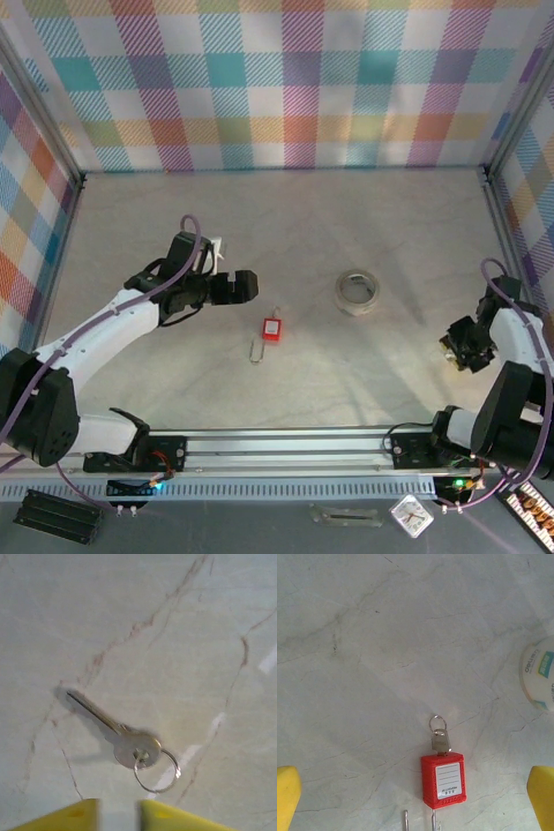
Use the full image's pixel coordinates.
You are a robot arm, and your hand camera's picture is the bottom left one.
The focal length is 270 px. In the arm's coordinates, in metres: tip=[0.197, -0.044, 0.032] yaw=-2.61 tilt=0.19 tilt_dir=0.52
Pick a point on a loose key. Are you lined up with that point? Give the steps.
Loose key: at (128, 741)
Going straight down, the gripper lands at: (129, 768)
Error right in the image ≈ 0.000 m
Error up in the image ≈ 0.014 m
Image right, in the arm's axes = (cos(yaw), sin(yaw)) = (cos(-2.61), sin(-2.61)) = (-0.862, -0.507)
Image up, in the arm's axes = (-sin(yaw), cos(yaw)) = (0.507, -0.862)
Move = error right · image right + error up · image up = 0.000 · (-0.862, -0.507) + 0.014 · (0.507, -0.862) = (0.007, -0.012) m
Goal = tip + move = (0.197, -0.044) + (0.007, -0.012) = (0.204, -0.056) m
Length of the move = √(0.007² + (-0.012)²) = 0.014 m
Lined up (within 0.02 m)? 0.014 < 0.02, so yes
